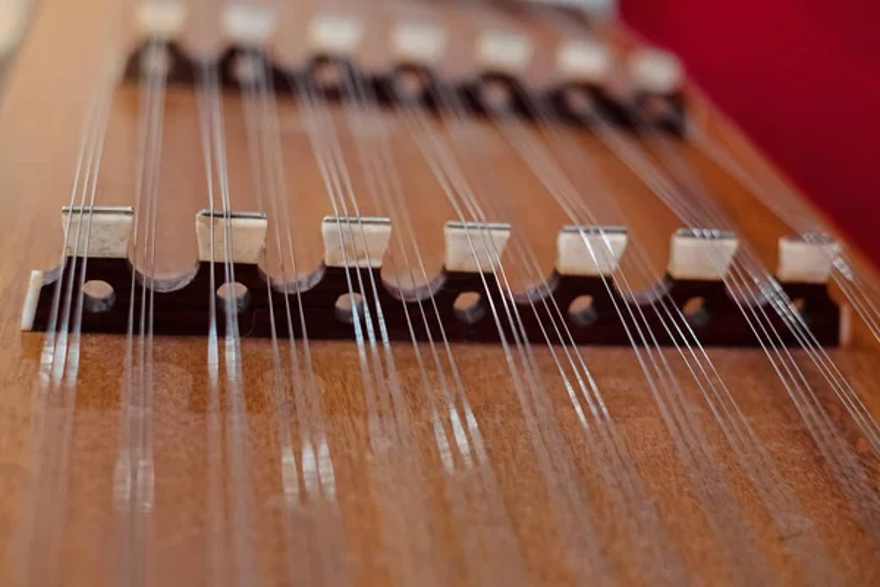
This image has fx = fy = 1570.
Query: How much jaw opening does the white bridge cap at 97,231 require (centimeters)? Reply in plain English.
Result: To fit around the white bridge cap at 97,231, the fingers should spread 1.7 cm.
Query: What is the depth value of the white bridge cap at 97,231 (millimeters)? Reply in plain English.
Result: The range from the camera to the white bridge cap at 97,231 is 414 mm.
